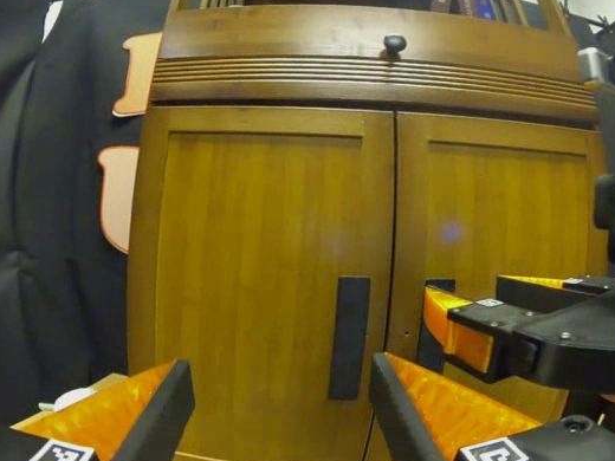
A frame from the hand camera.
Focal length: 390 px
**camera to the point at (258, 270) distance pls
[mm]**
368 mm

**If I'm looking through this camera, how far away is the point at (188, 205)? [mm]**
366 mm

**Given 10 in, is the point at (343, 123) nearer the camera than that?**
Nope

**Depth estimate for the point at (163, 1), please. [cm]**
92.7 cm

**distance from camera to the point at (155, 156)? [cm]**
36.4 cm

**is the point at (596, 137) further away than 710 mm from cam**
Nope

